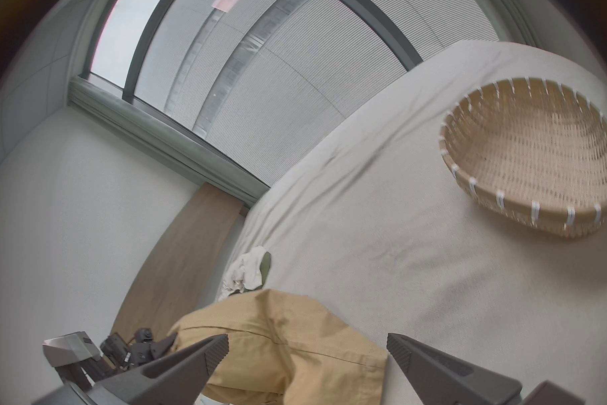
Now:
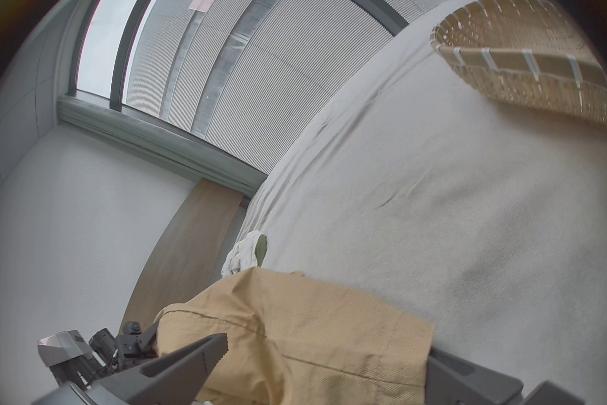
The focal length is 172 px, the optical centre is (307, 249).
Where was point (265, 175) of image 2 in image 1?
[267, 186]
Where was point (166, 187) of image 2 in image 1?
[169, 186]
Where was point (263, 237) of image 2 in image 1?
[268, 254]
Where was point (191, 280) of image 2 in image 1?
[188, 283]
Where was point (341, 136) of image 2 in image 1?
[348, 179]
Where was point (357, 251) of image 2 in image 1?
[354, 288]
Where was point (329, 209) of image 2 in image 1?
[334, 248]
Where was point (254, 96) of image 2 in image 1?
[266, 111]
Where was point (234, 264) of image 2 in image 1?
[237, 275]
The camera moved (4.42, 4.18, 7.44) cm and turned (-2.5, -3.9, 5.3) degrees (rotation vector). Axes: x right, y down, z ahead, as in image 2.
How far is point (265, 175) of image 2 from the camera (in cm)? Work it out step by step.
Match in image 1: (267, 186)
Lens distortion: small
Without the rotation = (267, 186) rotated by (2.5, 3.9, -5.3) degrees = (273, 182)
Parallax in x = 273 - 265 = 8 px, too small to triangulate
Depth ≈ 128.7 cm
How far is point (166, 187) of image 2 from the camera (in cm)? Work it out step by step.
Match in image 1: (169, 186)
Lens distortion: too large to triangulate
Depth ≈ 107.9 cm
